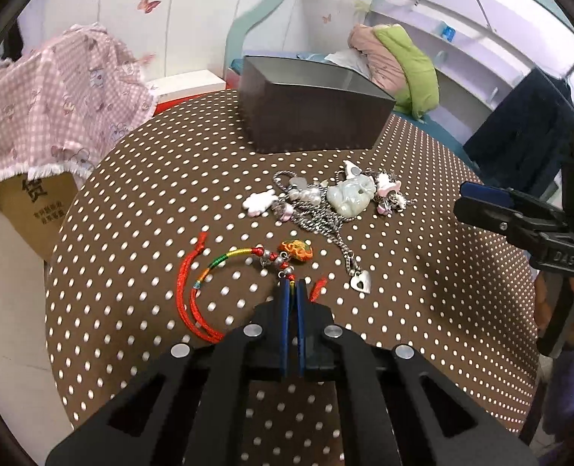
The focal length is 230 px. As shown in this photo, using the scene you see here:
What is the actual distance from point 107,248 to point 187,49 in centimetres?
140.0

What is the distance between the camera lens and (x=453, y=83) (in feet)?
3.347

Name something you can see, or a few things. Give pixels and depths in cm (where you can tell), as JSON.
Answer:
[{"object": "dotted tablecloth", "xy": [148, 195], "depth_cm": 14.8}, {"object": "jade pendant", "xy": [350, 197], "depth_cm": 16.8}, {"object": "red cord bracelet", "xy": [202, 283]}]

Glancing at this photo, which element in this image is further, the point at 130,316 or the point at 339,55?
the point at 339,55

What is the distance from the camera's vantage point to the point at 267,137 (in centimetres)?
18.4

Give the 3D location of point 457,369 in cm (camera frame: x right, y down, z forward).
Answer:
(12.7, 10.4, 11.4)

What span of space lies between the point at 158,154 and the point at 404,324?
237 mm

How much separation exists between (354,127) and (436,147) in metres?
0.223

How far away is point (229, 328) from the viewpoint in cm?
11.2

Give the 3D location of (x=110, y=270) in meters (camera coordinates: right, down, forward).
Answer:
(-0.109, 0.024, 0.111)

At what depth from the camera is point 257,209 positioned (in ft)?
0.503

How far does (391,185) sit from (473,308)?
138mm

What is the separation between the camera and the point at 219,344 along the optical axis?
0.233 feet

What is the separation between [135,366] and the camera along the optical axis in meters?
0.086

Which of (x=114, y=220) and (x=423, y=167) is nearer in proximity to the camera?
(x=114, y=220)

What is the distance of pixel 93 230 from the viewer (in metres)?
0.121

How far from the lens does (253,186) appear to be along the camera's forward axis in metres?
0.172

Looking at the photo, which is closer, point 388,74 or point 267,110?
point 267,110
